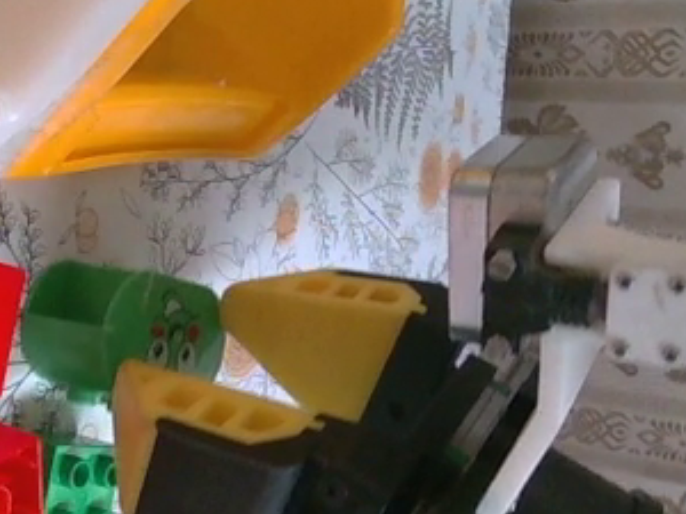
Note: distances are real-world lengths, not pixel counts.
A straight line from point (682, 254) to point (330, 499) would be 9 centimeters long.
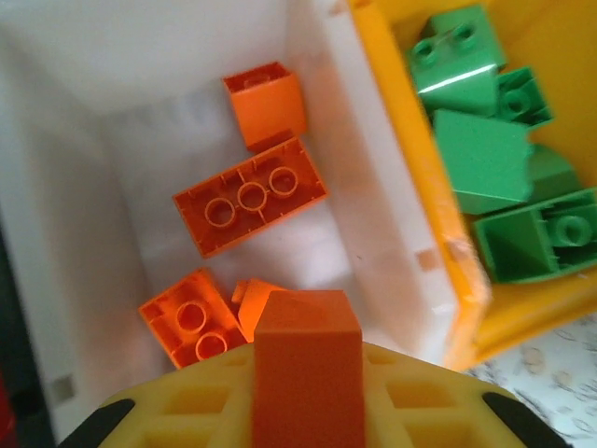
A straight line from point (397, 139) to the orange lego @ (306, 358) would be 8 centimeters long.
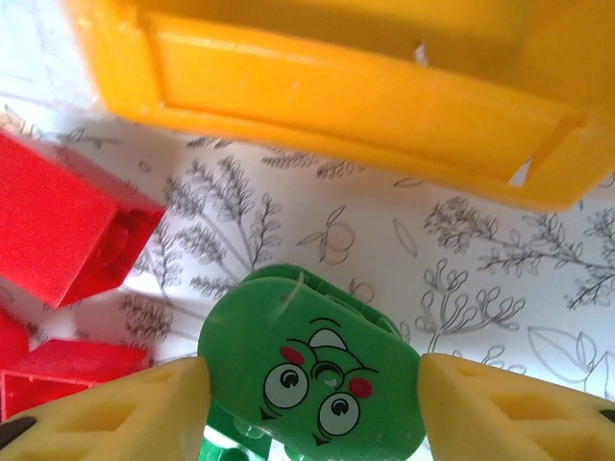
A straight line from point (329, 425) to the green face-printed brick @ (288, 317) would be 3 centimeters long.
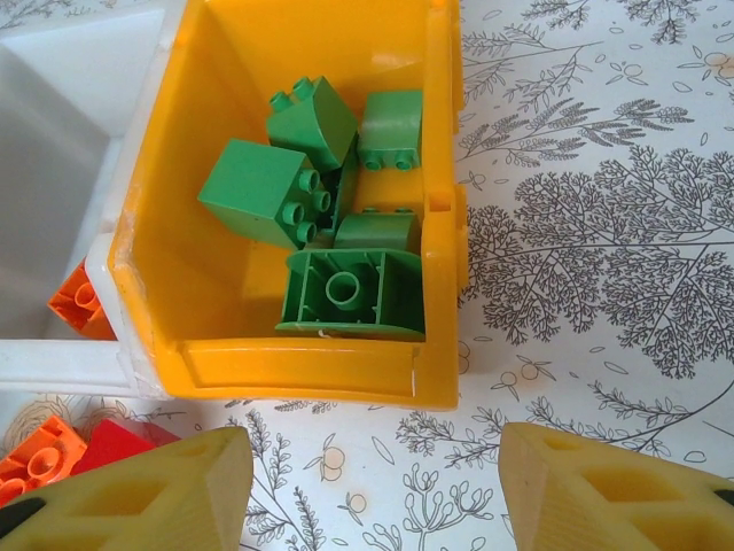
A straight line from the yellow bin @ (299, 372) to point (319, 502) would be 6 centimeters long.
